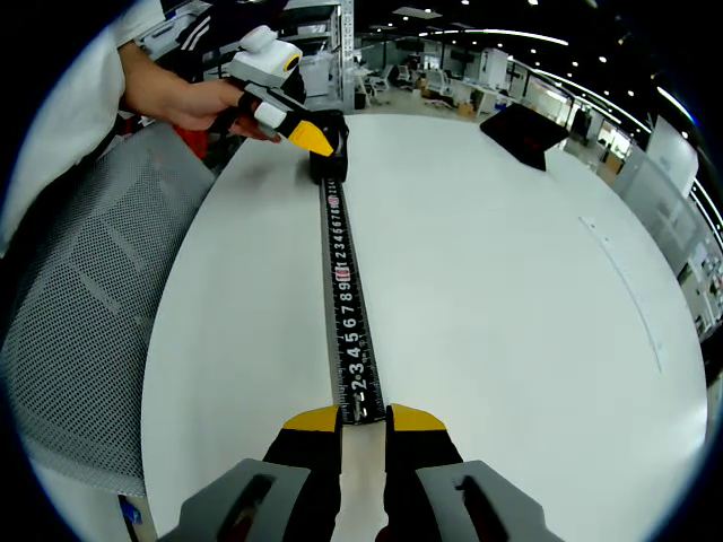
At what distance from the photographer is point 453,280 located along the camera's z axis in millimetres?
184

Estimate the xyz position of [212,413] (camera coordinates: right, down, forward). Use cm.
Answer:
(-9.9, 8.3, 11.7)

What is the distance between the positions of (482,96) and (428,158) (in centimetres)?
434.0

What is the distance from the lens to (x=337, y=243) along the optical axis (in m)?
0.188

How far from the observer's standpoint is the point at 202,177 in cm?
28.1

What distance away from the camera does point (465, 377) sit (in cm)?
13.9

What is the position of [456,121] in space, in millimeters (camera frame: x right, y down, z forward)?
(247, -444, 494)

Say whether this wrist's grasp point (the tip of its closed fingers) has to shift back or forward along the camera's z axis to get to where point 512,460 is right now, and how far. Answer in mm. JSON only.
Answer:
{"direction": "back", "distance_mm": 23}

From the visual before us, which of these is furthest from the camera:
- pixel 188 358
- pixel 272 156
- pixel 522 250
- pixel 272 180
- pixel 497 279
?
pixel 272 156

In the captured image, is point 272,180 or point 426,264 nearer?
point 426,264

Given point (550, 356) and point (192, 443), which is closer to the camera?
point (192, 443)

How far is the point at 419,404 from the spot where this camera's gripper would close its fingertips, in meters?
0.031

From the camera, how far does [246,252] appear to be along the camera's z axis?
197 millimetres

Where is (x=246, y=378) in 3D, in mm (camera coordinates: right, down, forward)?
(-76, 60, 134)

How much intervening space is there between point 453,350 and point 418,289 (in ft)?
0.175

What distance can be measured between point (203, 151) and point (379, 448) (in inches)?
48.05

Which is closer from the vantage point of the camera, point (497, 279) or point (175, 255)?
point (497, 279)

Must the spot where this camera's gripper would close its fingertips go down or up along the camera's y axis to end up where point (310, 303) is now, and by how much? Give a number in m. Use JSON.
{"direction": "up", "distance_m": 0.050}

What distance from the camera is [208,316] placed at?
0.517 ft

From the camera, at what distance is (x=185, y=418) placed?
11.1 centimetres

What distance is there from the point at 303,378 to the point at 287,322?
42 mm

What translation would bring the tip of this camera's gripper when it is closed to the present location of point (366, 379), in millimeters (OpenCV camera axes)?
(-3, -11, -3)

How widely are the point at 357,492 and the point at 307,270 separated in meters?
0.161

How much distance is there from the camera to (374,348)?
15.0 cm

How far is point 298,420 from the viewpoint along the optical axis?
8.5 centimetres

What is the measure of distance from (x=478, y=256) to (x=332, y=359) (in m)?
0.154

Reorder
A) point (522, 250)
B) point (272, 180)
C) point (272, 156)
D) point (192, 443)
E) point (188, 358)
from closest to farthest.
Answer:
point (192, 443), point (188, 358), point (522, 250), point (272, 180), point (272, 156)
